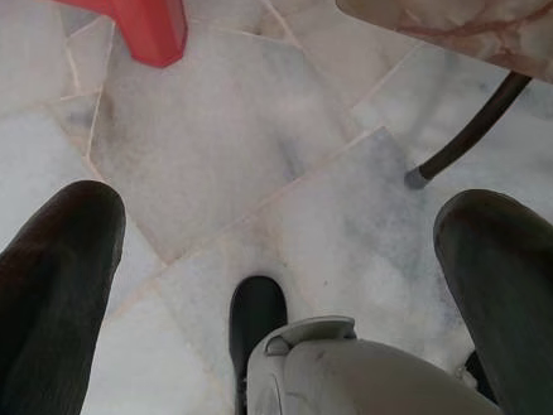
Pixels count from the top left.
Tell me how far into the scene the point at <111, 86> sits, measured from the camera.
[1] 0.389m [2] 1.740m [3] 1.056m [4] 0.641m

[4]

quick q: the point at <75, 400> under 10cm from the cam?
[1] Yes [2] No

[1]

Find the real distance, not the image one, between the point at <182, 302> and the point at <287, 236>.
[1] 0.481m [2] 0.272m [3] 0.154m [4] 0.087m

[3]

